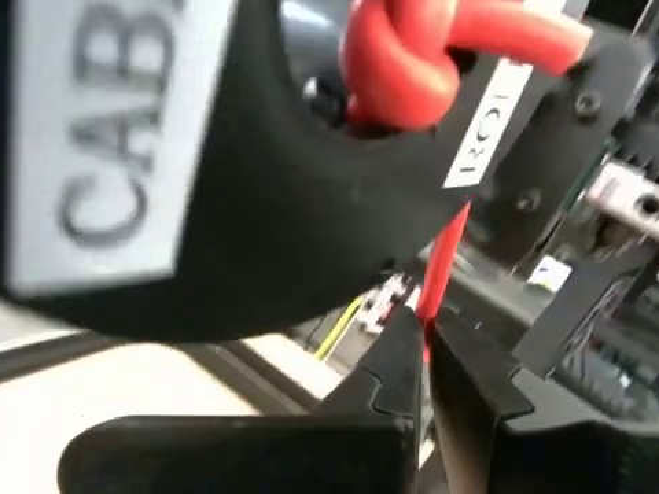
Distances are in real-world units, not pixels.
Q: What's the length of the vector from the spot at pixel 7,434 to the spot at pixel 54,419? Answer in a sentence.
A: It comes to 32 millimeters.
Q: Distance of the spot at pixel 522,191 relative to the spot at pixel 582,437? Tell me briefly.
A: Best guess: 76 millimeters.
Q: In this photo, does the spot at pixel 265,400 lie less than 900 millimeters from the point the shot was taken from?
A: Yes.
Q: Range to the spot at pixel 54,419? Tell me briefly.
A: 373 millimeters.
